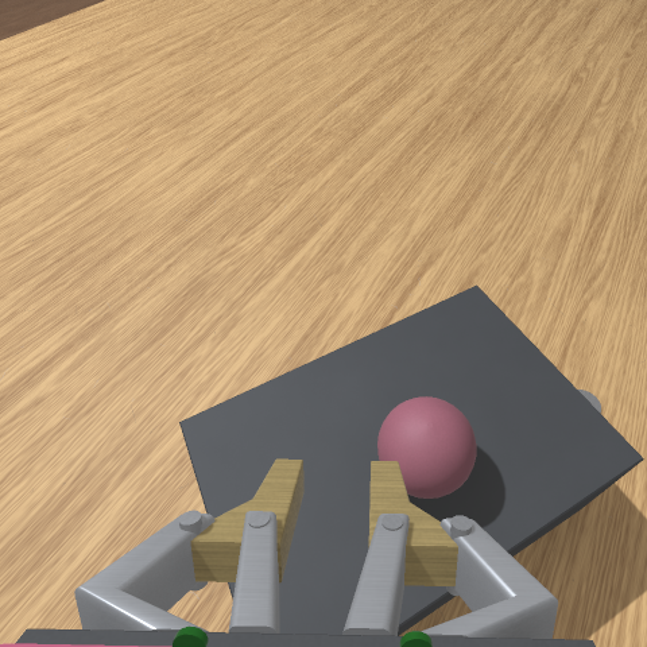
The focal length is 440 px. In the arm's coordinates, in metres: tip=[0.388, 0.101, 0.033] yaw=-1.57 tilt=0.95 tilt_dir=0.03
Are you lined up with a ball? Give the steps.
Ball: at (429, 446)
Spot straight below the gripper: (354, 540)
Gap right in the image ~ 0.031 m
Gap up in the image ~ 0.025 m
Image right, in the arm's axes = (cos(yaw), sin(yaw)) = (cos(-1.57), sin(-1.57)) = (0.001, -1.000)
Image up, in the arm's axes = (-sin(yaw), cos(yaw)) = (1.000, 0.001)
Move = gap right * image right + gap up * image up = 0.031 * (0.001, -1.000) + 0.025 * (1.000, 0.001) = (0.025, -0.031) m
Target = tip + move = (0.388, 0.101) + (0.025, -0.031) = (0.413, 0.070) m
Distance to move = sqrt(0.025**2 + (-0.031)**2) = 0.040 m
Lined up (within 0.02 m)? 0.040 >= 0.02, so no
